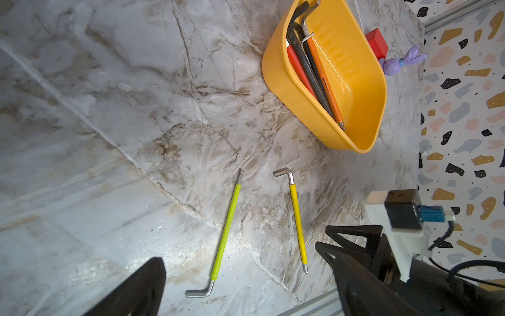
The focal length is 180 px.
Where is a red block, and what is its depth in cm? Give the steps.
Location: (377, 44)
Edge pixels: (371, 31), (385, 57)
Span in the image = sqrt((385 - 371)**2 + (57 - 31)**2) = 30 px
Physical span ~ 6.2 cm
Depth = focal length * physical span / span in the image = 180 * 6.2 / 30 = 37.2 cm
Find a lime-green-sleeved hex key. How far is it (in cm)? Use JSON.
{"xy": [192, 293], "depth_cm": 22.2}
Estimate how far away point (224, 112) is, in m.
0.241
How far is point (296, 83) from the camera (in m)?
0.221
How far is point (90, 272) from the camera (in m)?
0.174
